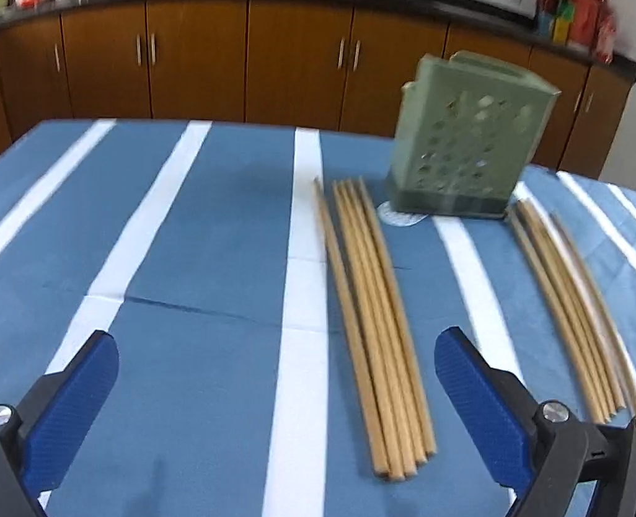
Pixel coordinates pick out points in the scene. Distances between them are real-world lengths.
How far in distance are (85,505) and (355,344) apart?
0.571ft

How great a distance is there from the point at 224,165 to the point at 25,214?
0.665ft

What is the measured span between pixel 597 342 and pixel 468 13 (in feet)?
5.439

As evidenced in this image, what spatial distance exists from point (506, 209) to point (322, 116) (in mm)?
1180

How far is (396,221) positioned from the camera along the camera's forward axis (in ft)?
1.077

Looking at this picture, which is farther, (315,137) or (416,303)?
(315,137)

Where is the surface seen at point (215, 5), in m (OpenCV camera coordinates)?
(-0.339, -0.877, 1.075)

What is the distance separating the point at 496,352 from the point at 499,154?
17.6 centimetres

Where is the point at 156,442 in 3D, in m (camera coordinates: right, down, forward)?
(-0.077, 0.094, 0.161)

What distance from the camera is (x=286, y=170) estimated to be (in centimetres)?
37.0

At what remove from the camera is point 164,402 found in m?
0.179

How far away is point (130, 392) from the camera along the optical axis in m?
0.178

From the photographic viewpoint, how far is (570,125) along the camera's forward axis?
147.2cm

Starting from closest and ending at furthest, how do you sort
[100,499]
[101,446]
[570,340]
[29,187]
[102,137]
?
[100,499] < [101,446] < [570,340] < [29,187] < [102,137]

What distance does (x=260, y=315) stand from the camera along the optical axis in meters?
0.234

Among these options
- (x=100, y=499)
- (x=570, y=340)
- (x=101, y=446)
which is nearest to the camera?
(x=100, y=499)

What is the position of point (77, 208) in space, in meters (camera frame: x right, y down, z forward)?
(-0.209, -0.041, 0.283)

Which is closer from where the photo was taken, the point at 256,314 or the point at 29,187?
the point at 256,314

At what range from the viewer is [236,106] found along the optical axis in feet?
4.426

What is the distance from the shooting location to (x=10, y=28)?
0.948m

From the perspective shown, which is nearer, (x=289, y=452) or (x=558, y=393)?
(x=289, y=452)

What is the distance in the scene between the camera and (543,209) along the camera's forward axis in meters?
0.388

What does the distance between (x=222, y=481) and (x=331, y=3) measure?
1.383 metres
